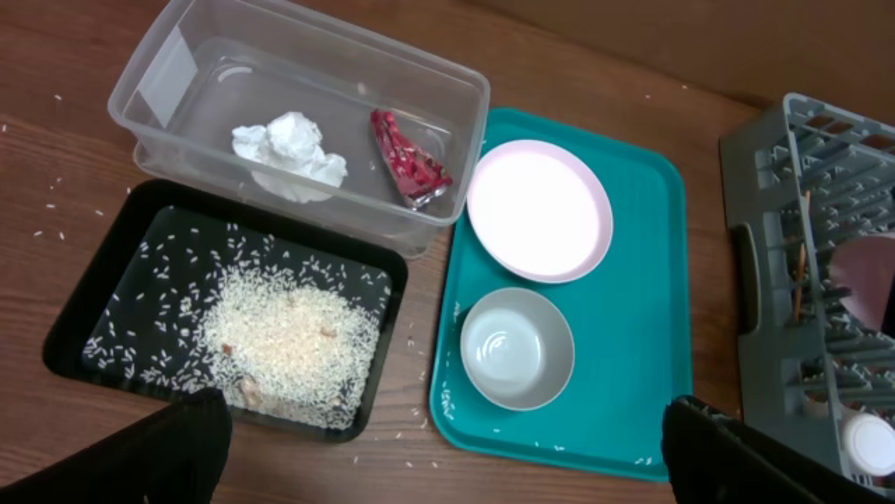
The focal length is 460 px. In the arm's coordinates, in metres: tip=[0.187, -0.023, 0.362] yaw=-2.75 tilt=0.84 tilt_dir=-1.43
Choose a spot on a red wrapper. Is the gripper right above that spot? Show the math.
Red wrapper: at (417, 172)
Spot straight below the gripper: (342, 417)
Gap right in the image ≈ 0.057 m
Gap up in the image ≈ 0.254 m
Image right, in the arm's axes = (cos(yaw), sin(yaw)) = (cos(-2.75), sin(-2.75)) = (-0.924, -0.382)
Image up, in the arm's axes = (-sin(yaw), cos(yaw)) = (0.382, -0.924)
Move = gap right × image right + gap up × image up = 0.057 × (-0.924, -0.382) + 0.254 × (0.382, -0.924) = (0.044, -0.256) m
New position = tip + move = (0.187, -0.023) + (0.044, -0.256) = (0.231, -0.279) m
Distance to move = √(0.044² + (-0.256)²) = 0.260 m
Lined up (within 0.02 m)? 0.260 ≥ 0.02, so no
